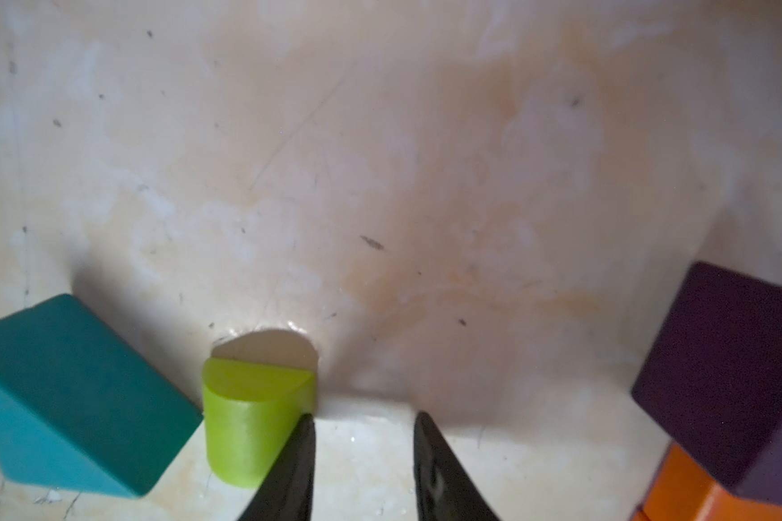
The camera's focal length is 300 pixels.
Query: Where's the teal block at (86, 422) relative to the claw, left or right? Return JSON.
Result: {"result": "left"}
